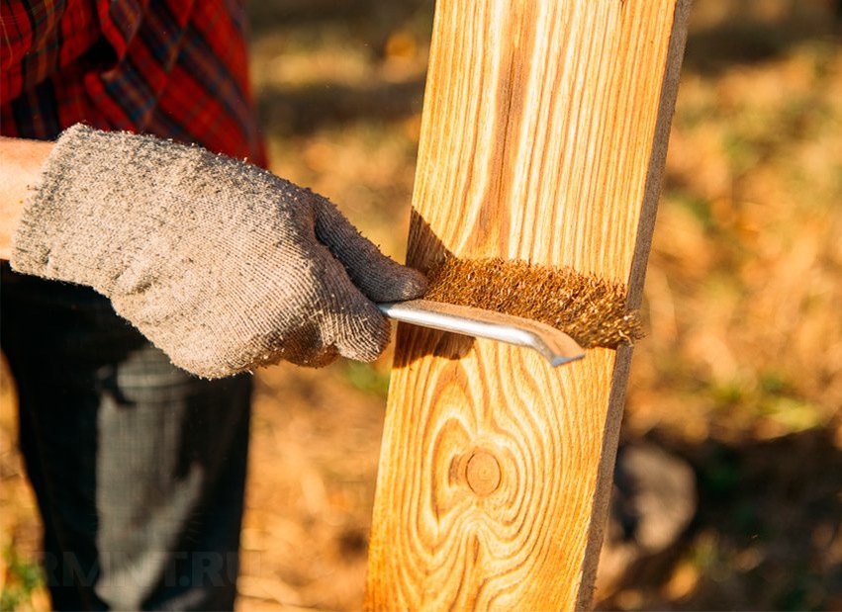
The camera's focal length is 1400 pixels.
how long the brass wire bristles at pixel 541,297 is in millimeters?
Answer: Maybe 107 millimeters.
In the real world, how wide is the gray knit glove at pixel 207,253 in millimeters?
Answer: Close to 103 millimeters.
How far is the gray knit glove at pixel 207,253 from where the picture was taken in millimeters?
Answer: Looks like 673 millimeters.
Do you know how wide the brass wire bristles at pixel 541,297 is in millimeters?
Answer: Close to 26 millimeters.
What's the depth to the brass wire bristles at pixel 541,297 in millimeters?
Answer: 694 millimeters or so.
distance from the gray knit glove at pixel 207,253 to the metal brush handle at pixel 486,327 in millimeters?
Answer: Looks like 139 millimeters.
I'd like the distance from the camera to the metal brush handle at pixel 486,327. Report lengths in millimeters.
Answer: Its depth is about 659 millimeters.
